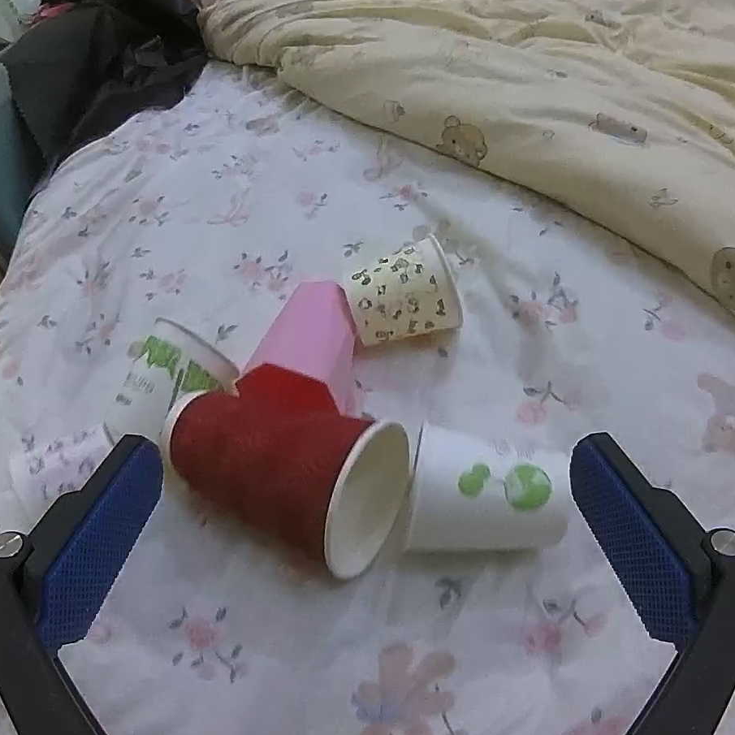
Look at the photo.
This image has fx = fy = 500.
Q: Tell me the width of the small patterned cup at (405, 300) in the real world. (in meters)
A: roughly 0.071 m
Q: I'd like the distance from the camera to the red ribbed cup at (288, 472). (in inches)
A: The camera is 8.8 in from the red ribbed cup at (288, 472).
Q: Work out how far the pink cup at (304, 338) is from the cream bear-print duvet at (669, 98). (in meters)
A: Close to 0.442 m.
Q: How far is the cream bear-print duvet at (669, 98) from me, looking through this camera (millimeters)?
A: Around 423 mm.
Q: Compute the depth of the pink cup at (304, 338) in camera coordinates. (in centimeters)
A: I'd say 30.2 cm.
